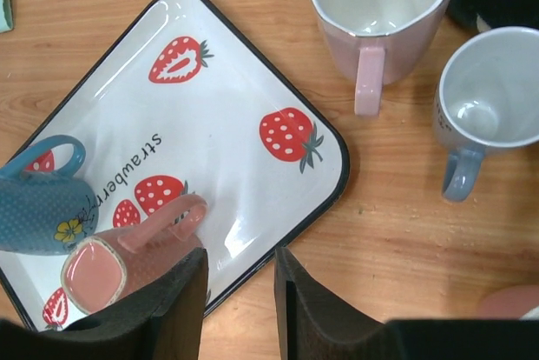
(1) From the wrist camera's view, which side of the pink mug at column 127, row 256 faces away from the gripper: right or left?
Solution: Left.
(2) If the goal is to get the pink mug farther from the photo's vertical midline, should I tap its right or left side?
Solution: Right.
